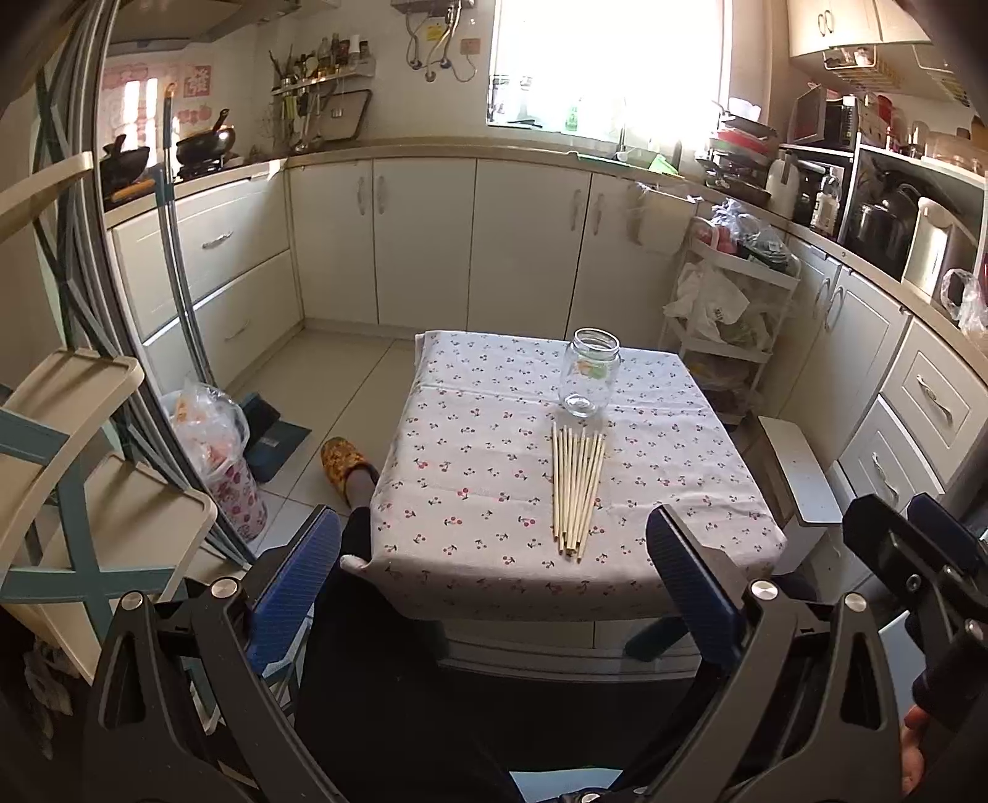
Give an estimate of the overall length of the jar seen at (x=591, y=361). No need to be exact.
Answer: It's about 5 in long.
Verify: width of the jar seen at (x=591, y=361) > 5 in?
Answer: no
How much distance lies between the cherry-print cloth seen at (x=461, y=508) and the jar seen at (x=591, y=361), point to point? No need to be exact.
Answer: Best guess: 10 in.
